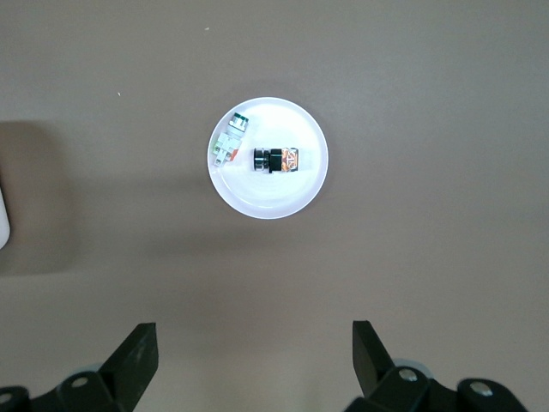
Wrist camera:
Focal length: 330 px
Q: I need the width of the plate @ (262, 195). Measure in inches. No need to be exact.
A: 7 in
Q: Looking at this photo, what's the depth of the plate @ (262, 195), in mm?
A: 533 mm
